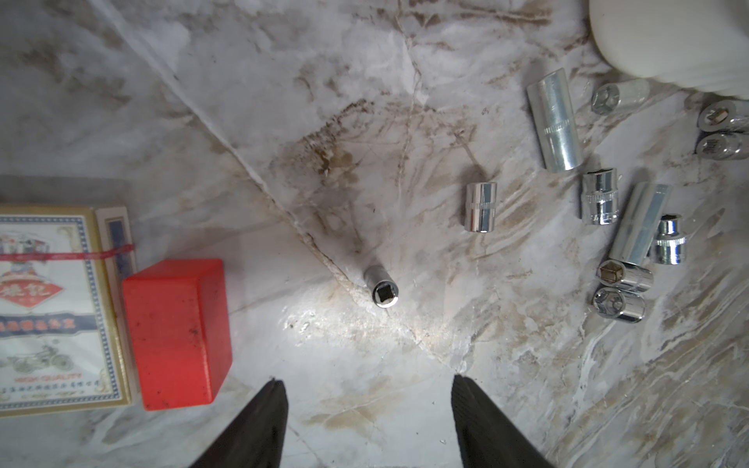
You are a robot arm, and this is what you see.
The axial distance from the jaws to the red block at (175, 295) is 1.0 in.
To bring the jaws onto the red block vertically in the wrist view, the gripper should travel 0.9 in up.
